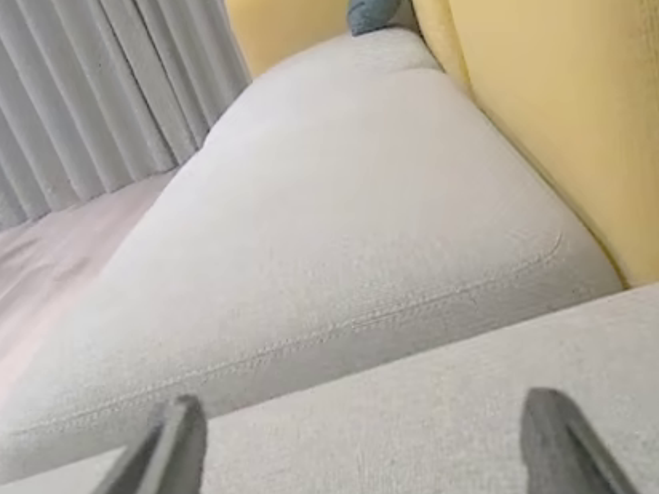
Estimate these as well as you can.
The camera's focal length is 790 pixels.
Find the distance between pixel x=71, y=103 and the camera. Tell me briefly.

Roughly 3.84 m from the viewpoint.

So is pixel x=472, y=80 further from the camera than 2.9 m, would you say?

no

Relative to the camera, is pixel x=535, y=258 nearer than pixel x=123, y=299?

yes

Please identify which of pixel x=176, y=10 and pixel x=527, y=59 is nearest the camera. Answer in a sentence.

Pixel x=527, y=59 is the nearer one.

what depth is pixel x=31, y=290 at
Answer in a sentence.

It's roughly 2.64 m from the lens.

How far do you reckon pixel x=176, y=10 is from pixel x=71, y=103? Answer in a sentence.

They're about 0.66 m apart.

